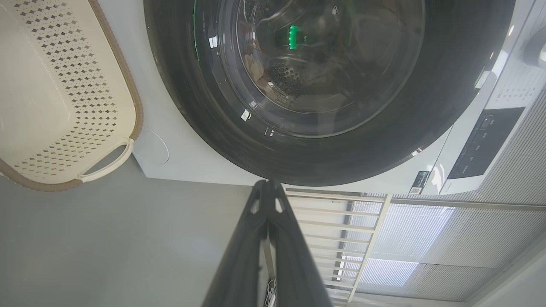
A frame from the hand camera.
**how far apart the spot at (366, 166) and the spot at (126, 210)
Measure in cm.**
57.3

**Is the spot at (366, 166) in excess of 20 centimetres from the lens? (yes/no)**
yes

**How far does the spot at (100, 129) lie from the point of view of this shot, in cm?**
36.4

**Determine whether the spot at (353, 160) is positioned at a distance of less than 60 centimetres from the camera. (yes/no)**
yes

